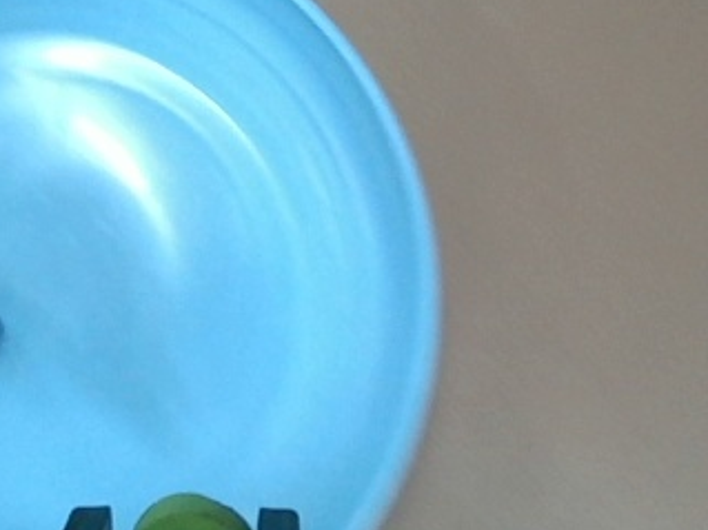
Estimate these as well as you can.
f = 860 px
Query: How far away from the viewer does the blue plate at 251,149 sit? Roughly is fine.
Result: 22 cm
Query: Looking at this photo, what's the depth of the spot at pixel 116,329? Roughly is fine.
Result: 22 cm
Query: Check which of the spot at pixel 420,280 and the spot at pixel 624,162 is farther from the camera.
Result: the spot at pixel 624,162
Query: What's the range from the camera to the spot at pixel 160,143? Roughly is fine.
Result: 22 cm
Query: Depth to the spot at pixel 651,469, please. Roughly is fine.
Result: 24 cm
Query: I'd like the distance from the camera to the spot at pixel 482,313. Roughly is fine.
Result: 23 cm
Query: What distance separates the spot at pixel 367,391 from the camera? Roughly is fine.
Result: 21 cm
